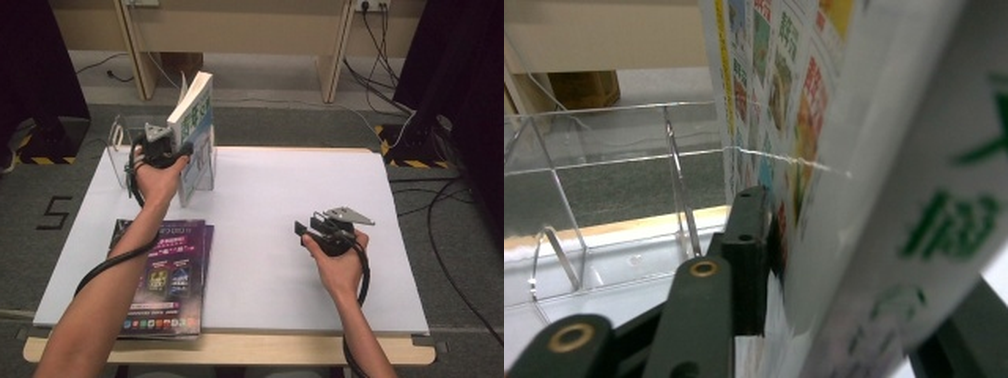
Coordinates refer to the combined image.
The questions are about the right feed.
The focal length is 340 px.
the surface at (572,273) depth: 0.26 m
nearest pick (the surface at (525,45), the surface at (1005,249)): the surface at (1005,249)
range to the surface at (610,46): 1.28 m
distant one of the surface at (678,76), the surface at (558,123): the surface at (678,76)
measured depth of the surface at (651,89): 1.99 m
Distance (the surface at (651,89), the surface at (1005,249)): 1.97 m
